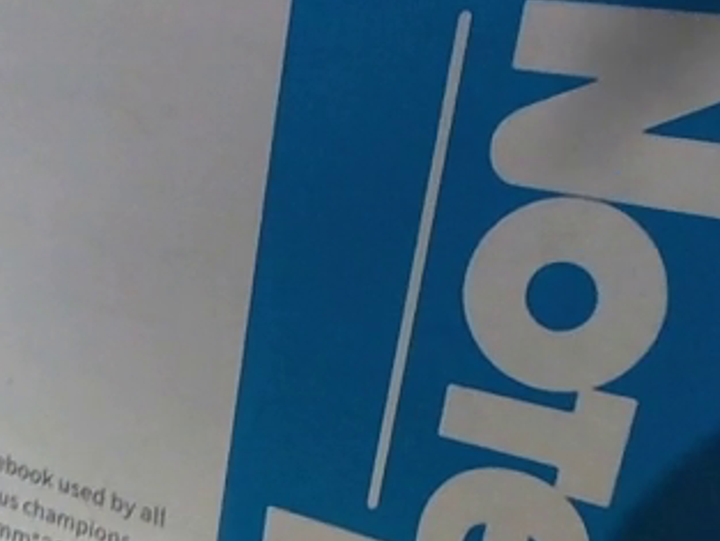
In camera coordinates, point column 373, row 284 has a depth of 95 mm.
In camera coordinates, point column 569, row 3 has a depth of 86 mm.
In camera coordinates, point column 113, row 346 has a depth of 105 mm.
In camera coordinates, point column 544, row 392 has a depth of 92 mm.
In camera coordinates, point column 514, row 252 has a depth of 90 mm.
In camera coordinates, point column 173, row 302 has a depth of 102 mm.
